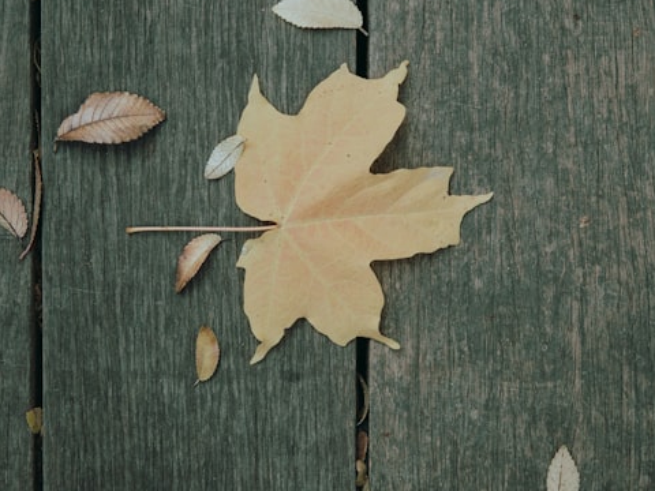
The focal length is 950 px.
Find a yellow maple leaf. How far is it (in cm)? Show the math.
Position in the image: (333, 207)
Edge pixels: (259, 360), (358, 77)
Apparent span = sqrt((358 - 259)^2 + (360 - 77)^2) = 300 px
Actual span: about 12.1 cm
Depth = focal length * actual span / apparent span = 950 * 12.1 / 300 = 38.3 cm
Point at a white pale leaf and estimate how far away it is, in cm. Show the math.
Position in the image: (319, 8)
Edge pixels: (274, 6), (362, 12)
Apparent span = sqrt((362 - 274)^2 + (12 - 6)^2) = 88 px
Actual span: about 3.6 cm
Depth = focal length * actual span / apparent span = 950 * 3.6 / 88 = 38.9 cm
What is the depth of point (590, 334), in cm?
39.4
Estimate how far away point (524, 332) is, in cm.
39.4
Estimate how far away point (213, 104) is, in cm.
39.3
